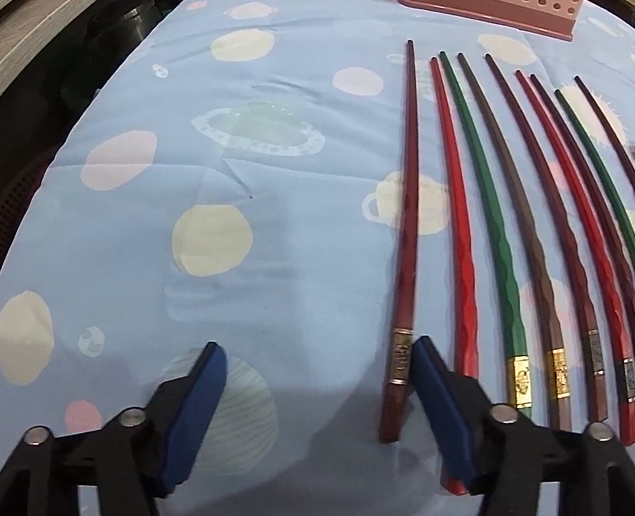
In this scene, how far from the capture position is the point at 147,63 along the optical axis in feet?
0.695

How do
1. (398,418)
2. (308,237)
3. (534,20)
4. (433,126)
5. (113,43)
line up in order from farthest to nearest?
(113,43) → (534,20) → (433,126) → (308,237) → (398,418)

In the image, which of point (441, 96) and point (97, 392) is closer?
point (97, 392)

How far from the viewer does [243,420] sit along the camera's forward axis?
114 mm

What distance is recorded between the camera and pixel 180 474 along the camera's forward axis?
6.8 cm

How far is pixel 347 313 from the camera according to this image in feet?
0.429

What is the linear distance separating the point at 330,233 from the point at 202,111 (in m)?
0.108

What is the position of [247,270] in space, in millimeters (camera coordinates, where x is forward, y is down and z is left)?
(139, 5, 27)

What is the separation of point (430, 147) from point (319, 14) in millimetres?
163

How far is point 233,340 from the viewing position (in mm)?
127

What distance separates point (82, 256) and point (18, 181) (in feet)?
1.529

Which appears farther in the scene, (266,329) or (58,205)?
(58,205)

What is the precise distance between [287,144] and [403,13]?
18.3 centimetres

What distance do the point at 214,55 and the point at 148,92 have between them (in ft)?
0.171

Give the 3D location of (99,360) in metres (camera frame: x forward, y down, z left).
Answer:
(0.122, 0.042, 0.089)

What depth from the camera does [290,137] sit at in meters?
0.170

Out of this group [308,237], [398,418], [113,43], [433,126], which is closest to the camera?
[398,418]

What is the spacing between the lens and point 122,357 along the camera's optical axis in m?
0.123

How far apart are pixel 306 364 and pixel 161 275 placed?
0.070m

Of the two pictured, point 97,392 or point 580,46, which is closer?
point 97,392

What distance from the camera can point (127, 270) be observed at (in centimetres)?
13.9

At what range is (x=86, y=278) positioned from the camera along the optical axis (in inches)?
5.43

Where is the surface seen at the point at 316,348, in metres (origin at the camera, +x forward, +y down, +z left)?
(0.125, 0.032, 0.000)
